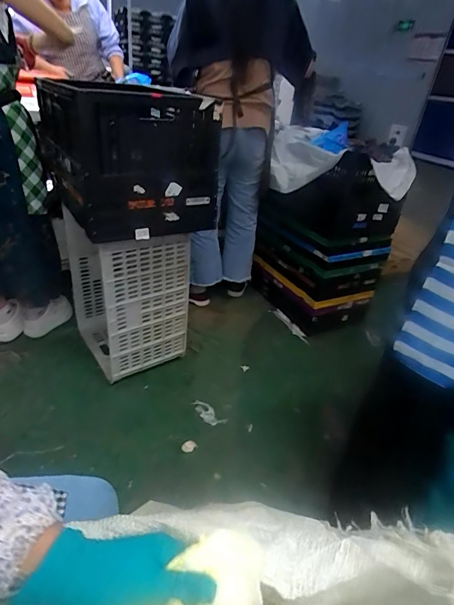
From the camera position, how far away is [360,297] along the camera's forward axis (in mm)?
2153

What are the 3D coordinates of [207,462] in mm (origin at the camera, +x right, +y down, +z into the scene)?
(-65, 525, 1236)

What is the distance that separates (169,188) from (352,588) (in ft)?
3.575

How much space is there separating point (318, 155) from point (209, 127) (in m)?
0.890

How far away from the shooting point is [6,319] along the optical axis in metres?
1.679

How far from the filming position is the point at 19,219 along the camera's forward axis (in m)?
1.415

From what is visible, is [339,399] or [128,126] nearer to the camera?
[128,126]

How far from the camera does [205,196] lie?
4.092ft

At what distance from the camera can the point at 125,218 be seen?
112.5cm

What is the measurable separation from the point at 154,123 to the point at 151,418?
3.237ft

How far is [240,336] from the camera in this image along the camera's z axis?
77.37 inches

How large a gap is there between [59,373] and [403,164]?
197.7 cm

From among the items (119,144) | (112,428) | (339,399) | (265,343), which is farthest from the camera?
(265,343)

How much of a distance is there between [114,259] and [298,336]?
3.830 feet

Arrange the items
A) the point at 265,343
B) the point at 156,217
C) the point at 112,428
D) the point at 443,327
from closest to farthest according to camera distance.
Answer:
1. the point at 443,327
2. the point at 156,217
3. the point at 112,428
4. the point at 265,343

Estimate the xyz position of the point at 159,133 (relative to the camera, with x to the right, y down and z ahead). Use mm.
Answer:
(-201, -507, 1128)

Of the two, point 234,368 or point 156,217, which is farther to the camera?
point 234,368

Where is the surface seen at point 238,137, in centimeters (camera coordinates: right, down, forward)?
(5.7, -79.7, 181.4)

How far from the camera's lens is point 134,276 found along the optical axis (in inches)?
53.18

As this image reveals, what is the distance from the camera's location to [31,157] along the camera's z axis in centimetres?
140.7

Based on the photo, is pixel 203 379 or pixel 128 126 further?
pixel 203 379

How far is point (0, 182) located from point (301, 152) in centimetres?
144.6

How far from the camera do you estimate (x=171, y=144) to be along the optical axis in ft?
3.782
